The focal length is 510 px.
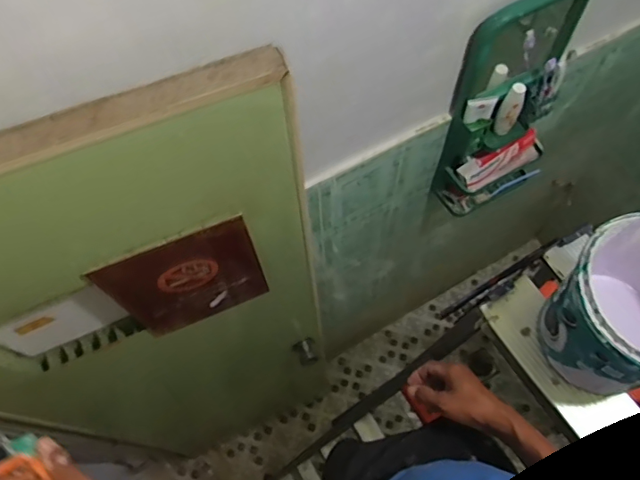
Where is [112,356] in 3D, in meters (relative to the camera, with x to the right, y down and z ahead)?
(-0.871, 0.492, 2.225)

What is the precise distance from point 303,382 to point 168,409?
0.602 m

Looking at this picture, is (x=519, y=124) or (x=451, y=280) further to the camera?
(x=451, y=280)

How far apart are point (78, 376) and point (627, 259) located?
6.913ft

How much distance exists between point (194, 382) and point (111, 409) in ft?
1.123

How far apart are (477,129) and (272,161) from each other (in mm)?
604

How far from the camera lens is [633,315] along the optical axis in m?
0.633

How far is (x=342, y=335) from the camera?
2.262 meters

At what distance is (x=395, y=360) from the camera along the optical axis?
2.437 m

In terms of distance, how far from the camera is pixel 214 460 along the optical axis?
225.5 cm

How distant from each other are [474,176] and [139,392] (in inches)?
69.17

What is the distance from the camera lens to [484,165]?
3.875 feet

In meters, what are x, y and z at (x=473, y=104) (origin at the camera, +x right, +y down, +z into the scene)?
(0.316, -0.278, 1.028)

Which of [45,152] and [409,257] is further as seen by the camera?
[409,257]

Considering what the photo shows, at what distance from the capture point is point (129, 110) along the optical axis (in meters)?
0.492

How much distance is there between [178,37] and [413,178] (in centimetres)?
76.3

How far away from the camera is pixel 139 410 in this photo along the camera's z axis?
7.351ft

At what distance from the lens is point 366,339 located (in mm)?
2546

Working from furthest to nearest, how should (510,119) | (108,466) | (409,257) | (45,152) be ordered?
(108,466) > (409,257) > (510,119) > (45,152)

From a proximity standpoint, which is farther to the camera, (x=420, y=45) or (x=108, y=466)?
(x=108, y=466)

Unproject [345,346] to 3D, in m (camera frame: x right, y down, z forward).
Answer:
(0.124, 0.501, 2.393)

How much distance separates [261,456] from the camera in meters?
2.272

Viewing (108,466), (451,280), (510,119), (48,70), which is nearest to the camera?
(48,70)
